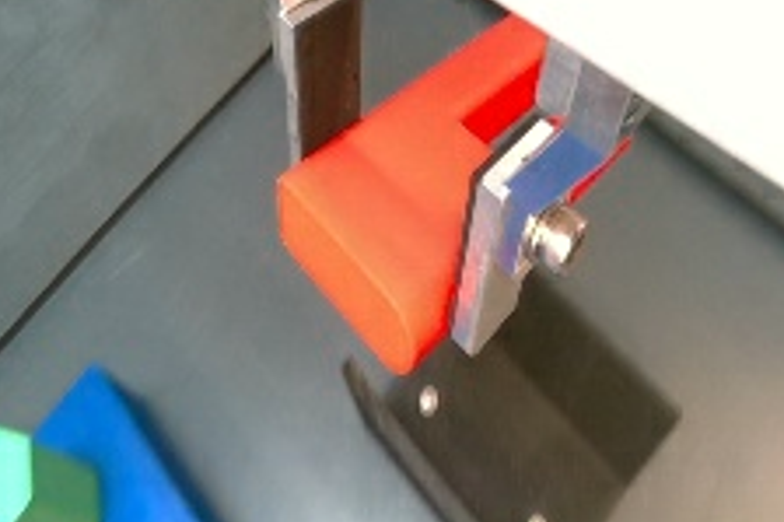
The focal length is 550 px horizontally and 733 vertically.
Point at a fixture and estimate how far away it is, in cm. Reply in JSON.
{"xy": [526, 425], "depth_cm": 29.6}
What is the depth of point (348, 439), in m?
0.317
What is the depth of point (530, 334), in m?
0.296
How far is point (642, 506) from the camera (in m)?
0.282
